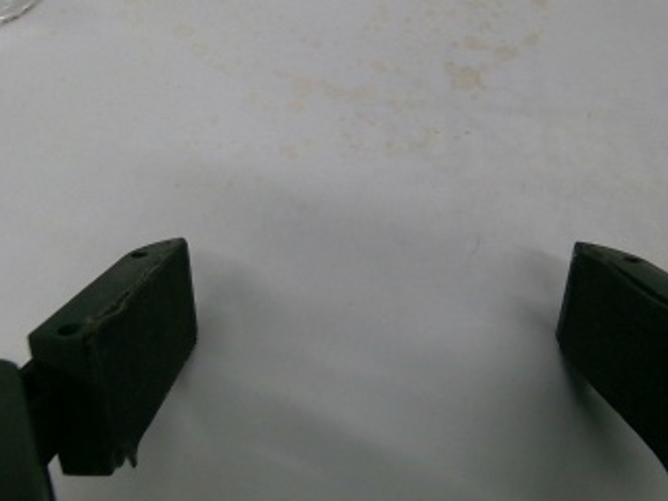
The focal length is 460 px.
In this image, the depth of point (x=297, y=284) is roughly 10.8 cm.
From the camera, point (x=92, y=140) is more distant than point (x=289, y=462) by 3.6 cm.
For point (x=451, y=389) versus point (x=641, y=355), closer to the camera is point (x=641, y=355).
Seen from the camera, point (x=535, y=218) lies at a depth of 11.7 cm.
The range from the camera to point (x=351, y=184) is 12.1 cm.
